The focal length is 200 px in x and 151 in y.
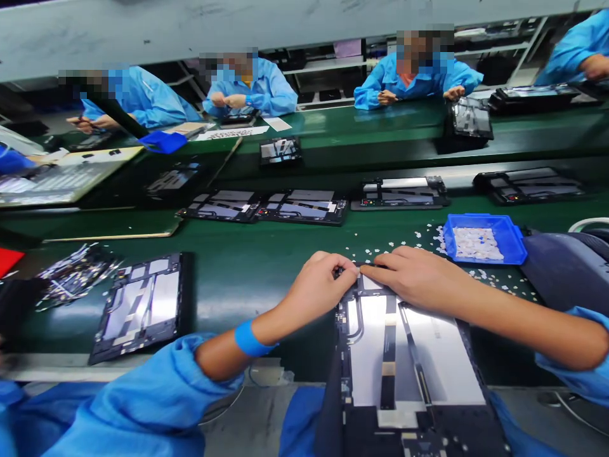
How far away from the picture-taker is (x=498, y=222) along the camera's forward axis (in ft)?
1.187

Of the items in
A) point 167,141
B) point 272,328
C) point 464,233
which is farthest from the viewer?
point 167,141

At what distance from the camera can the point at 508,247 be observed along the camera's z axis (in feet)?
1.109

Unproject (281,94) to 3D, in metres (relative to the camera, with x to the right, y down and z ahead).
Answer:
(-0.102, -0.882, 1.057)

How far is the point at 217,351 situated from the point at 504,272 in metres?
0.512

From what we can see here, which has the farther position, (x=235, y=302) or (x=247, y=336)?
(x=235, y=302)

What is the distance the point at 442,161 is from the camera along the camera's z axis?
597 mm

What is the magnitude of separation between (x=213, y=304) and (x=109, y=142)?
4.565 feet

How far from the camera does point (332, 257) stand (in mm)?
303

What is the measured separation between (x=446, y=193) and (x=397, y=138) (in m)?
0.434

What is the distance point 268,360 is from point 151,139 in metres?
1.159

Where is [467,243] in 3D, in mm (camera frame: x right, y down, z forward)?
(369, 47, 386)

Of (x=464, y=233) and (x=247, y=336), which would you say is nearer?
(x=247, y=336)

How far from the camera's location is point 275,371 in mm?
361

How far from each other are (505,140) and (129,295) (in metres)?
1.219

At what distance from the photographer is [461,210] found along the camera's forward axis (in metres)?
0.457

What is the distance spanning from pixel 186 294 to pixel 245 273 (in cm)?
12.8

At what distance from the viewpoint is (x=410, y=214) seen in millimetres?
487

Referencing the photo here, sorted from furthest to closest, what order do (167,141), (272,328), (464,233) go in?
1. (167,141)
2. (464,233)
3. (272,328)

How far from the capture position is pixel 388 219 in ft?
1.625

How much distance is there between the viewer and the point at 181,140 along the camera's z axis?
1.011 metres

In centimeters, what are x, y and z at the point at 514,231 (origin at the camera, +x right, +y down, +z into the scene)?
(41.9, 0.9, 32.1)
